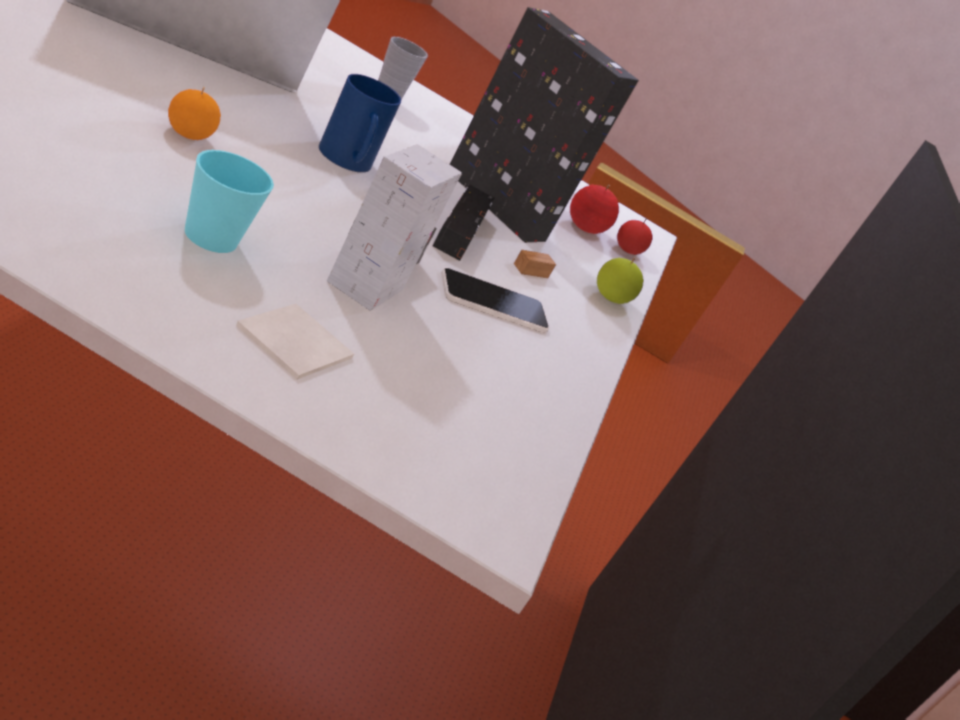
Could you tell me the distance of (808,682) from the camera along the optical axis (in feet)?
3.21

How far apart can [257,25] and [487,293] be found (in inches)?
21.71

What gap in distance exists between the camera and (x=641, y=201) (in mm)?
3249

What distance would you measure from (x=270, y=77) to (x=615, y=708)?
3.612 ft

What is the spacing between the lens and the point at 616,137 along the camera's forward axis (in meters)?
5.04

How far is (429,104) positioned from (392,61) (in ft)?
0.53

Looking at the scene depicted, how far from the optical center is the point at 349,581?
79.92 inches

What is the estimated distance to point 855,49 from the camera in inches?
169.07

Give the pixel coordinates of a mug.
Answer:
(359, 123)

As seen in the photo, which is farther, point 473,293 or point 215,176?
point 473,293

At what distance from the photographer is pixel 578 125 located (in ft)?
5.00

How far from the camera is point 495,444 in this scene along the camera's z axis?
1147 mm

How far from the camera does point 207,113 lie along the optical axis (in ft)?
4.43

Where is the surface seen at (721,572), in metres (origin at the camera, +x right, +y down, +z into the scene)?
(0.334, 0.294, 1.447)

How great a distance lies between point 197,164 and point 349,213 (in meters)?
0.31

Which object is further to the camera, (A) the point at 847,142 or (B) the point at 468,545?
(A) the point at 847,142

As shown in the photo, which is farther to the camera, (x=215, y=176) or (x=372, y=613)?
(x=372, y=613)

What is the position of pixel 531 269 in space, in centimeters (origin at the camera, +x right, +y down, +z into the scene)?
(7.5, -13.2, 152.2)
